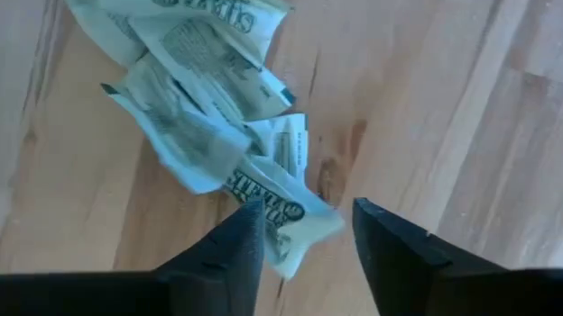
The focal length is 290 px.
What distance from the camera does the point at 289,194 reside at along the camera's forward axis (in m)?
0.106

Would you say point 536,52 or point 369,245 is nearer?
point 369,245

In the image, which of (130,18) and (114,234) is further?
(114,234)

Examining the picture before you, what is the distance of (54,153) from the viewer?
0.413ft

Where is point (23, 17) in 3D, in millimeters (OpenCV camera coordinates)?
(-106, -57, 119)

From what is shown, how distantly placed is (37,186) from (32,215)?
14 mm

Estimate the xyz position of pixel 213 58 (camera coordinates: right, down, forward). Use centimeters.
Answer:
(-2.6, -3.9, 11.3)

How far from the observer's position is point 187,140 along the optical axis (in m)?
0.111

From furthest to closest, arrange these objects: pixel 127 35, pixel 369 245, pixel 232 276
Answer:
pixel 127 35 > pixel 369 245 > pixel 232 276

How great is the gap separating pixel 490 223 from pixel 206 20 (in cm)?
14.4

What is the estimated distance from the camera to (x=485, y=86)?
0.389 ft

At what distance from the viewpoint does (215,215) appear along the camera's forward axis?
12.8 centimetres

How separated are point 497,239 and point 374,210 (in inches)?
2.94

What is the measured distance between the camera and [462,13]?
11.5cm

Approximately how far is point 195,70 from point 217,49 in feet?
0.039

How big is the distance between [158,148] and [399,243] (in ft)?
0.290

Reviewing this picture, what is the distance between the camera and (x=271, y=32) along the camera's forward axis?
0.113 m

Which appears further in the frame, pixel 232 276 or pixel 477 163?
pixel 477 163

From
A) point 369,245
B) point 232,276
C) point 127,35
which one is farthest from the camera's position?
point 127,35

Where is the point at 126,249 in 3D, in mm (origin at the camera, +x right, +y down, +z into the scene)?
(-69, 41, 131)

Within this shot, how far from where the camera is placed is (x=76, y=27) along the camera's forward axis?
0.119m

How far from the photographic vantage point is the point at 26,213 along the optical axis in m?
0.130

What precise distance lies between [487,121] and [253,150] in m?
0.098
